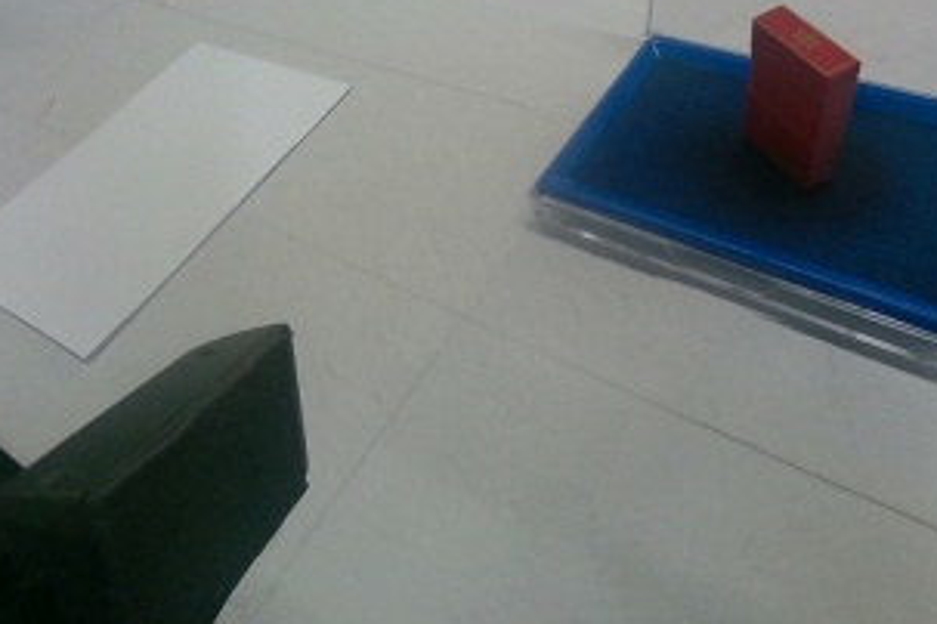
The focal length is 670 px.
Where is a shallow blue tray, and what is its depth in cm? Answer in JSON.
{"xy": [882, 242], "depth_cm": 19.0}
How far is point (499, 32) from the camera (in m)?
0.298
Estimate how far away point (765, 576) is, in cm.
16.2
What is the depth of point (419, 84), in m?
0.285
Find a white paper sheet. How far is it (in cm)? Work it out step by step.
Position in the image: (78, 251)
Edges: (13, 312), (263, 63)
Apparent size = sqrt((263 - 13)**2 + (312 - 63)**2) = 353 px
Physical size ~ 14.6 cm
Distance from the camera = focal length * physical size / apparent size = 670 * 14.6 / 353 = 27.7 cm
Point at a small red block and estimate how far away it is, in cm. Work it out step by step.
Position in the image: (802, 66)
Edges: (794, 177), (807, 26)
Apparent size = sqrt((807 - 794)**2 + (177 - 26)**2) = 152 px
Physical size ~ 4.3 cm
Distance from the camera = focal length * physical size / apparent size = 670 * 4.3 / 152 = 19.0 cm
